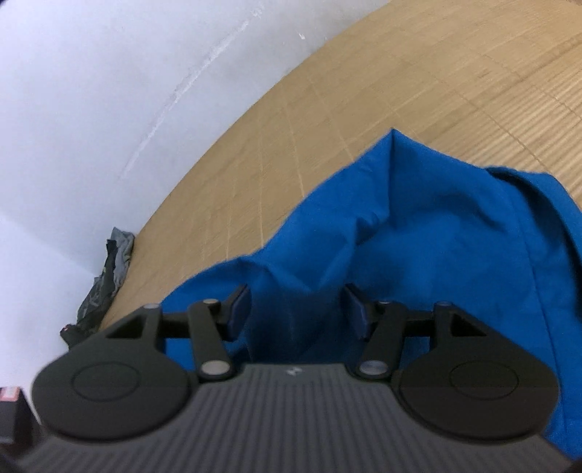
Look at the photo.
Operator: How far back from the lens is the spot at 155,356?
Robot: 6.1 centimeters
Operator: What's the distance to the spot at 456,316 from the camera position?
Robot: 8.4 centimeters
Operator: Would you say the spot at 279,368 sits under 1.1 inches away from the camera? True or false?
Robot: False
